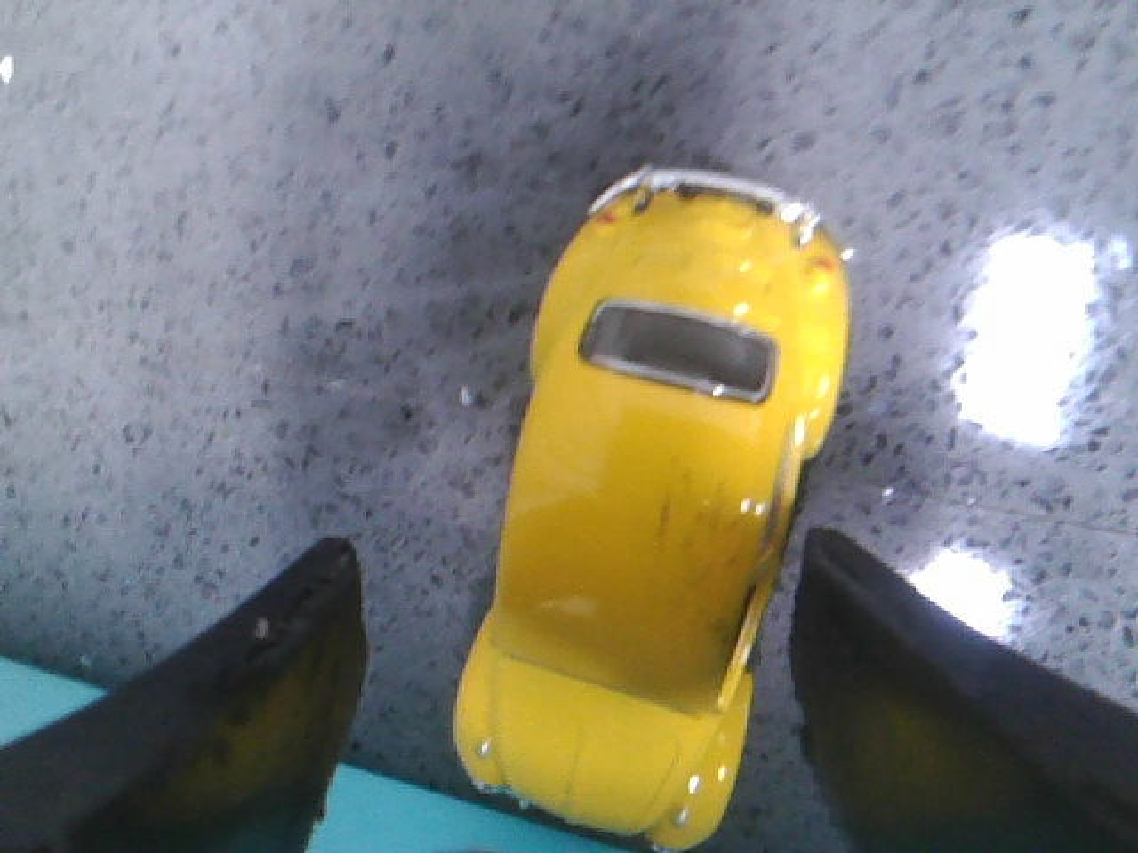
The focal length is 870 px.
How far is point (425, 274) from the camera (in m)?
0.15
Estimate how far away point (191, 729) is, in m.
0.07
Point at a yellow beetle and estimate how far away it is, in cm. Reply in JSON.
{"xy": [689, 354], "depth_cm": 10.8}
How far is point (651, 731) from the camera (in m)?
0.12
